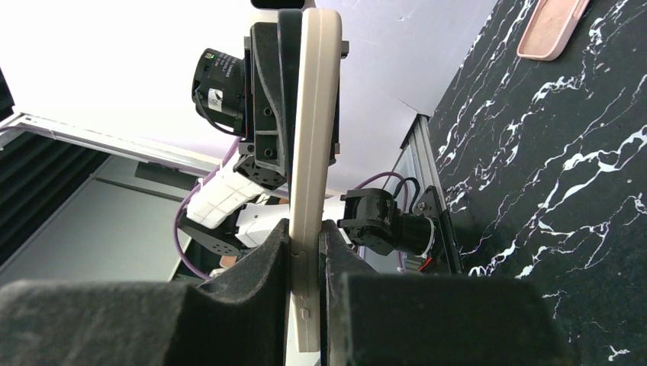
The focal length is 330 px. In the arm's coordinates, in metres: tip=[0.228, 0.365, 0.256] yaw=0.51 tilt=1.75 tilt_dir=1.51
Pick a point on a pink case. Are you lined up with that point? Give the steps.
Pink case: pixel (555, 17)
Where the gripper would land if lowered vertically: right of the picture
Error right in the picture ≈ 0.221 m (as if seen from straight overhead; perspective puts the point's pixel left of the landing spot)
Error up in the picture ≈ 0.267 m
Picture right, in the arm's axes = (cos(yaw), sin(yaw)) = (cos(0.51), sin(0.51)) = (0.873, 0.488)
Picture up, in the arm's axes = (-sin(yaw), cos(yaw)) = (-0.488, 0.873)
Move = error right × picture right + error up × picture up = 0.221 × (0.873, 0.488) + 0.267 × (-0.488, 0.873) = (0.063, 0.341) m
New position = tip + move = (0.228, 0.365) + (0.063, 0.341) = (0.291, 0.706) m
Length of the move = √(0.063² + 0.341²) = 0.347 m
Lined up (within 0.02 m)? 0.347 ≥ 0.02, so no
